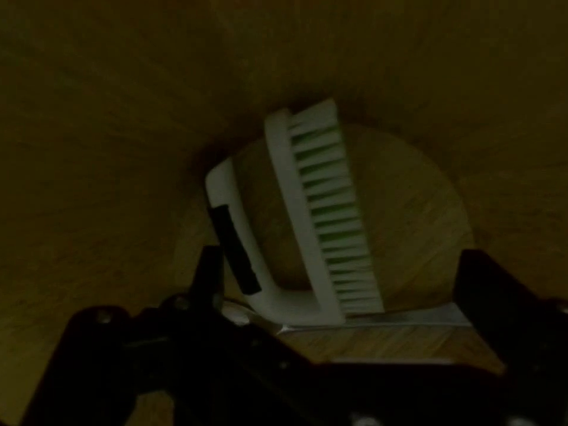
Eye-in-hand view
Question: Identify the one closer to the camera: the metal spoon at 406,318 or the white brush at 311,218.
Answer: The white brush

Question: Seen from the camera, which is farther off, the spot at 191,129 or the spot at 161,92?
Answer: The spot at 191,129

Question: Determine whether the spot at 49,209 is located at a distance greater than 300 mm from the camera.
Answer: Nope

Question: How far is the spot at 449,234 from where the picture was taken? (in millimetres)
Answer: 221 mm

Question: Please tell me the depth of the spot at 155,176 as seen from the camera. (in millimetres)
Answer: 174 mm

